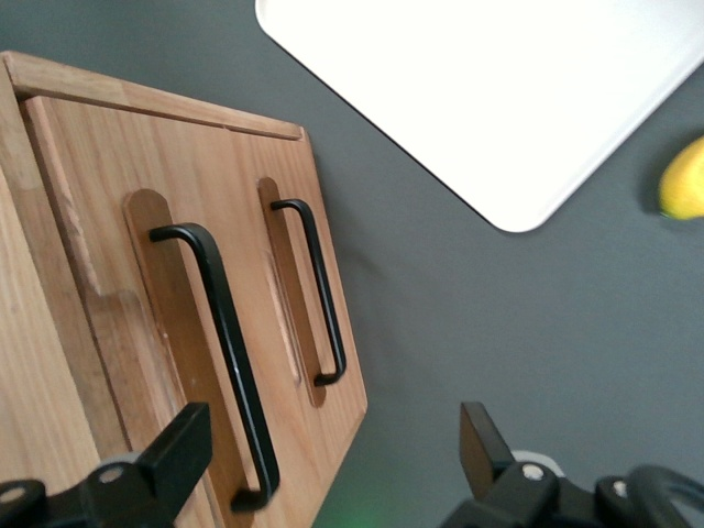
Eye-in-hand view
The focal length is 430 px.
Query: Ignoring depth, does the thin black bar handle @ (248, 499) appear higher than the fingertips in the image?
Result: No.
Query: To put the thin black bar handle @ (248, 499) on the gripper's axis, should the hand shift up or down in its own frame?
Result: Move the gripper down.
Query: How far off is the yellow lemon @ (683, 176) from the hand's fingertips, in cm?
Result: Distance is 36.6 cm.
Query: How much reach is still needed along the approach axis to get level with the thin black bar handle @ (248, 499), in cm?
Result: Around 7.5 cm forward.
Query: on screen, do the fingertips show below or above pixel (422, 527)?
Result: The fingertips appear above pixel (422, 527) in the shot.
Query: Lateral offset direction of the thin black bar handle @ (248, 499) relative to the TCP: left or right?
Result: Left!
